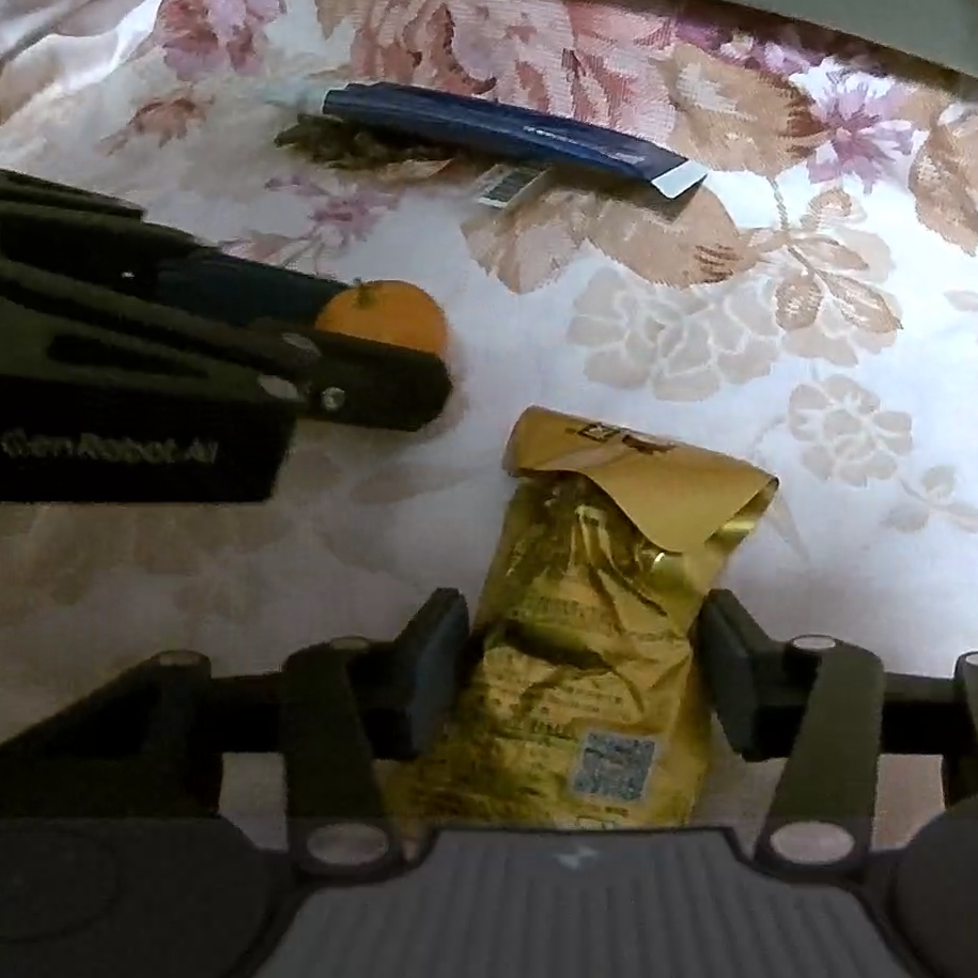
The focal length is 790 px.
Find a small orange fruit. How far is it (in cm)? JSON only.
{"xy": [389, 310], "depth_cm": 17.5}
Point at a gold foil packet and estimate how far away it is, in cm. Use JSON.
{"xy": [579, 719], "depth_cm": 11.3}
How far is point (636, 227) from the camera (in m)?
0.247
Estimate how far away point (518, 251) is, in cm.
23.9
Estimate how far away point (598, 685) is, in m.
0.116
